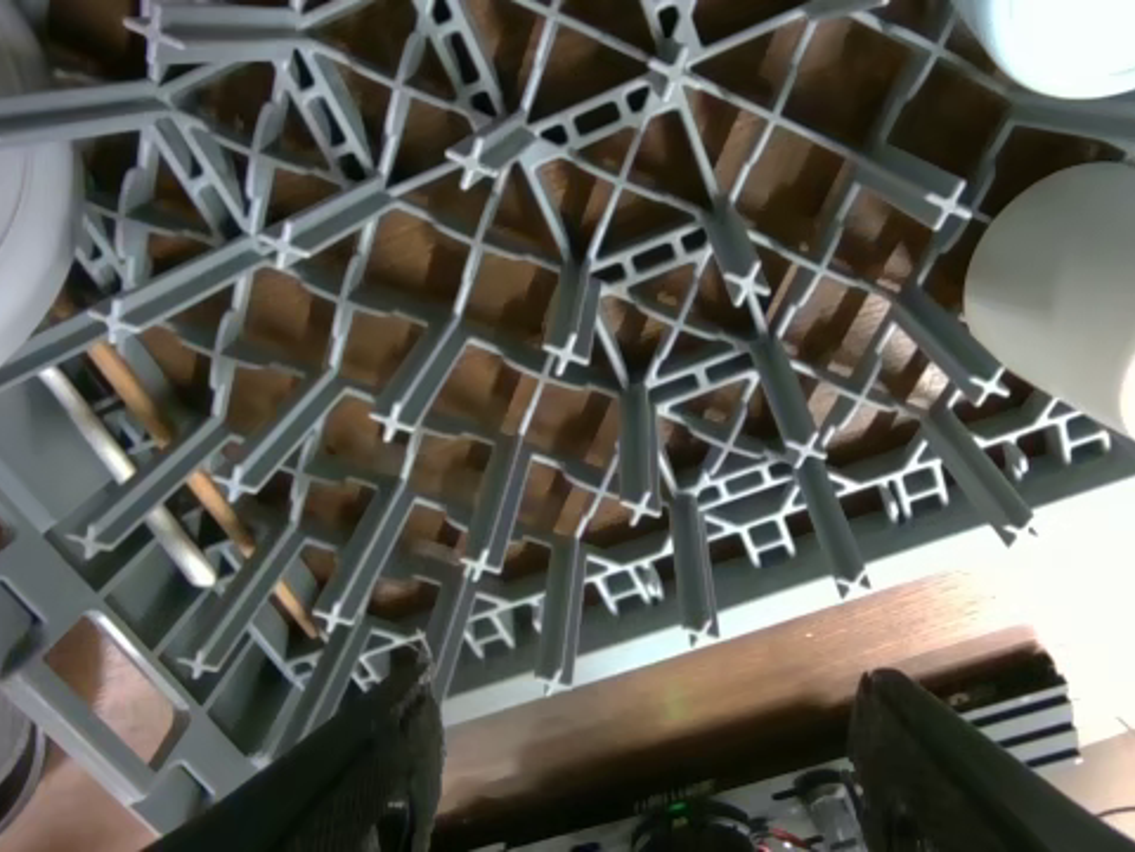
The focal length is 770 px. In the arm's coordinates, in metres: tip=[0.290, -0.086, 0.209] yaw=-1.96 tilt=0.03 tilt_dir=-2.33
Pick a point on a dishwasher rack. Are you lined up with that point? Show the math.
Dishwasher rack: at (611, 356)
Where the gripper would land: (636, 285)
Offset right in the picture ≈ -0.010 m
Offset up in the picture ≈ -0.027 m
Picture right, in the arm's axes = (cos(yaw), sin(yaw)) = (cos(-1.96), sin(-1.96)) = (-0.379, -0.925)
Picture up, in the arm's axes = (-sin(yaw), cos(yaw)) = (0.925, -0.379)
Move = offset right · picture right + offset up · picture up = -0.010 · (-0.379, -0.925) + (-0.027) · (0.925, -0.379) = (-0.021, 0.019) m
Target = tip + move = (0.290, -0.086) + (-0.021, 0.019) = (0.269, -0.067) m
Distance to move = √((-0.021)² + 0.019²) = 0.028 m
Lined up (within 0.02 m)? 0.028 ≥ 0.02, so no
